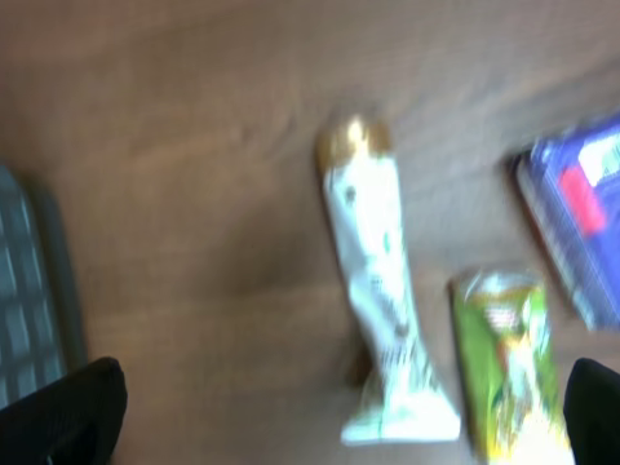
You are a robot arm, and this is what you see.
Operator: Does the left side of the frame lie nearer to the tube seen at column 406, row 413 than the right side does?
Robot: no
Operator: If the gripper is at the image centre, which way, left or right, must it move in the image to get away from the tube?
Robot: left
